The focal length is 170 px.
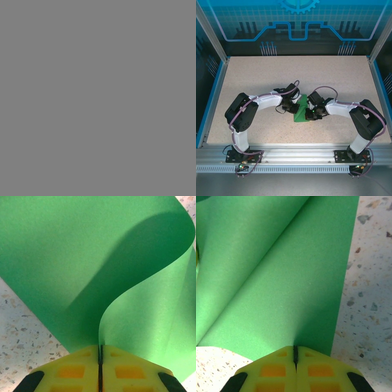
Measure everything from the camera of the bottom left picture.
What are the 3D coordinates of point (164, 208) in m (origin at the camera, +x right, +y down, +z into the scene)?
(0.037, -0.048, 0.092)

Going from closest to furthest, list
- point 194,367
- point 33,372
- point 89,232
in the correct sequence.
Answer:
point 33,372 < point 89,232 < point 194,367

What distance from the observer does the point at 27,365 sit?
9.4cm

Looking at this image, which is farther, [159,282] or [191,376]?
[191,376]

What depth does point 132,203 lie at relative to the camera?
8.8cm

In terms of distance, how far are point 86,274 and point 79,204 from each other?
0.034 metres

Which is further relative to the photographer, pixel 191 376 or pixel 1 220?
pixel 191 376

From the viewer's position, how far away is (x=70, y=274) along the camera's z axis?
0.287 ft

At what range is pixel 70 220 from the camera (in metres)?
0.082

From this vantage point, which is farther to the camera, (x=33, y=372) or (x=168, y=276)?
(x=168, y=276)

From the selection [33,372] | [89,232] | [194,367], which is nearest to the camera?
[33,372]

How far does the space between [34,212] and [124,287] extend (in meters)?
0.060

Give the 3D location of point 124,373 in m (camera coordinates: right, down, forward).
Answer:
(0.011, 0.033, 0.070)

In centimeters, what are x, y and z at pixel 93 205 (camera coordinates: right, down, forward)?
(-0.2, -4.4, 8.3)

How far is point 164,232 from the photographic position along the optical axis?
0.095 meters

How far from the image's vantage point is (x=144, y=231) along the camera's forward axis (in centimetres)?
9.3

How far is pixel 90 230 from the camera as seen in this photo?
0.280 feet

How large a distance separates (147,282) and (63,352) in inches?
2.46

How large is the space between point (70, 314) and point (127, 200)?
68mm

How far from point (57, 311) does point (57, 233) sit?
4.0 cm

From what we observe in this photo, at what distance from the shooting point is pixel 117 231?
89mm

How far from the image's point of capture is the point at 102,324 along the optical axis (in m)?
0.092

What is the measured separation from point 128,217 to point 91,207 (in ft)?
0.067
